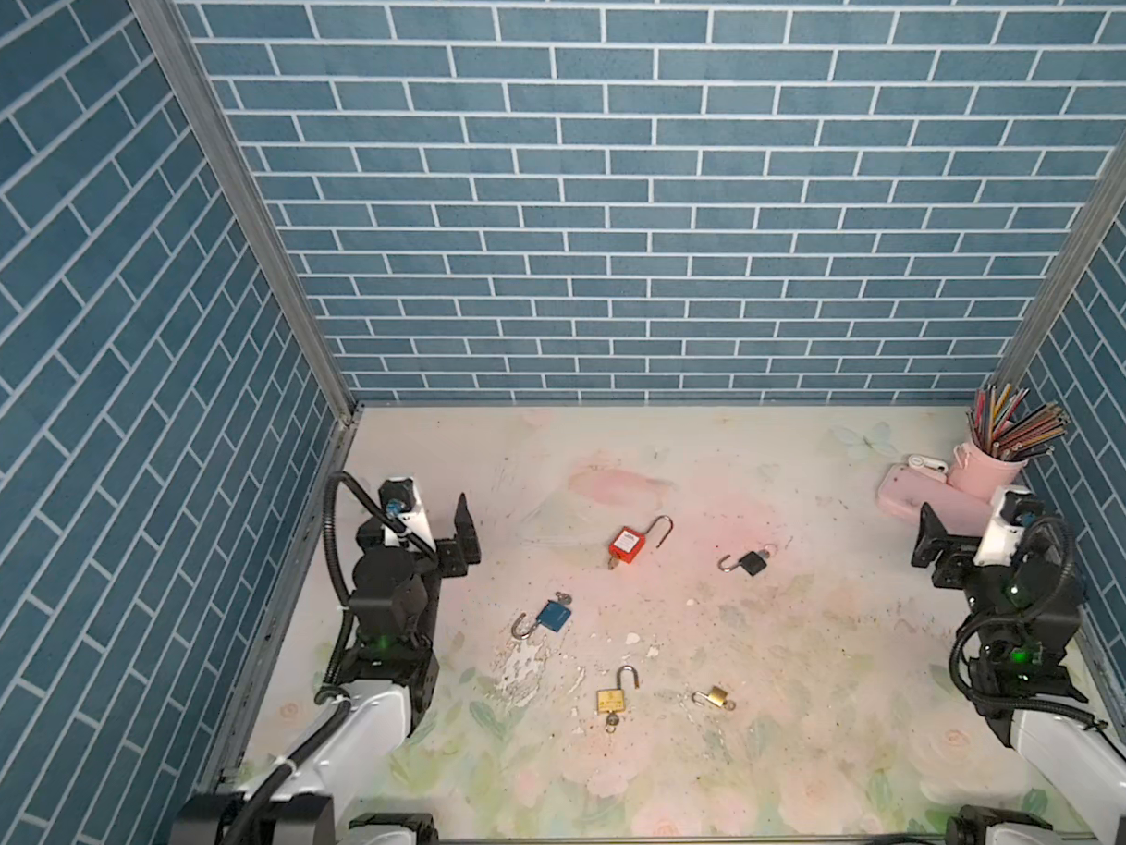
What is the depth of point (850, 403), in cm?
127.1
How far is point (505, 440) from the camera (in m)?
1.181
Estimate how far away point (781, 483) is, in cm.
112.9
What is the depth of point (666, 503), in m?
1.097
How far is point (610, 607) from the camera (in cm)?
98.1
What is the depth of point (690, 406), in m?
1.257
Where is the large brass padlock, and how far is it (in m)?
(608, 701), 0.884 m
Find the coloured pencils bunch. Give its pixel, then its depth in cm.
(1001, 421), 105.9 cm
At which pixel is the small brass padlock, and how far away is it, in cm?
(718, 697), 89.2 cm
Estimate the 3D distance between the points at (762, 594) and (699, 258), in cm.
51.7
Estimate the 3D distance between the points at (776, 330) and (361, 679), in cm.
83.0
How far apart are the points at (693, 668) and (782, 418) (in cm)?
51.0
